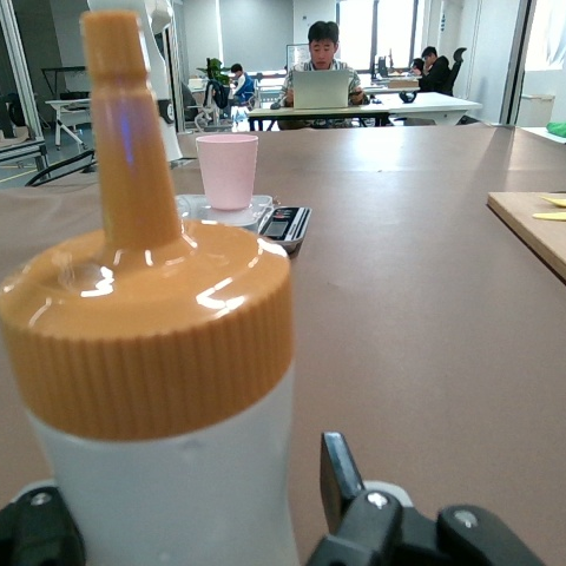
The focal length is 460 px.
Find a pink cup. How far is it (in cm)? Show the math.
Location: (225, 153)
Opposite edges: (202, 172), (254, 172)
Span in pixels = 254 − 202 = 52 px
Real span ≈ 6.2 cm
Distance = focal length × real span ÷ span in pixels = 460 × 6.2 ÷ 52 = 54.8 cm
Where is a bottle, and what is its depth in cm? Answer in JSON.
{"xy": [147, 329], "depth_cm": 7.3}
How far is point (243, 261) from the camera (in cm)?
8.8
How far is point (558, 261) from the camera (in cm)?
44.4
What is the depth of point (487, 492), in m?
0.22
